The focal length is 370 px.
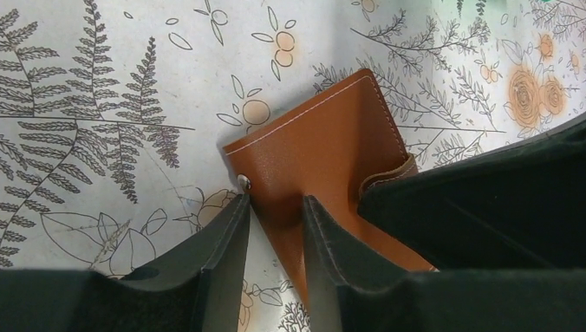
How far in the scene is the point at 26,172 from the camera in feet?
0.376

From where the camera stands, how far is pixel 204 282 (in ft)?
0.224

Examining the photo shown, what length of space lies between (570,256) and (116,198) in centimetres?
14.8

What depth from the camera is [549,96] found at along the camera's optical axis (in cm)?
28.5

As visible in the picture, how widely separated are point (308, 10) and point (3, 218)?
0.478 ft

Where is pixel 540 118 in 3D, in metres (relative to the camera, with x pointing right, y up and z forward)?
(0.182, 0.035, 0.278)

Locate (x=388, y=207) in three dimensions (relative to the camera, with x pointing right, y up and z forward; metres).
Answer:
(0.038, -0.016, 0.150)

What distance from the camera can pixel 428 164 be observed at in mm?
211

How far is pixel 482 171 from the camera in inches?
4.89

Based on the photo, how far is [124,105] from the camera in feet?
0.429

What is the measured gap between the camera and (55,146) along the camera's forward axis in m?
0.119

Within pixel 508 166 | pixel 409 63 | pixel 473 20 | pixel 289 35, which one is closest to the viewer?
pixel 508 166

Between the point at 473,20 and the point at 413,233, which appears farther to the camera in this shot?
the point at 473,20

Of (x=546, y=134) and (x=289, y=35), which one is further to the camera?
(x=289, y=35)

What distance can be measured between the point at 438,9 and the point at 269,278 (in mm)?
184

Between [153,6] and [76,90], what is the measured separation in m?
0.043

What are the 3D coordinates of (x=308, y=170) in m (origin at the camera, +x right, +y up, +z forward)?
(0.006, -0.002, 0.156)

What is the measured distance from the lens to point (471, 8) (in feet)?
0.790

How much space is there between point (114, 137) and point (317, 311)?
0.296 feet

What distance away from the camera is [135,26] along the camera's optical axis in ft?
0.439

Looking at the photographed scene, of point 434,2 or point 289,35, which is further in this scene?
point 434,2

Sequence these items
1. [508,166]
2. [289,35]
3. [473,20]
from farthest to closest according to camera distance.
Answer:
[473,20] > [289,35] > [508,166]

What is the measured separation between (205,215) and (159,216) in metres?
0.017
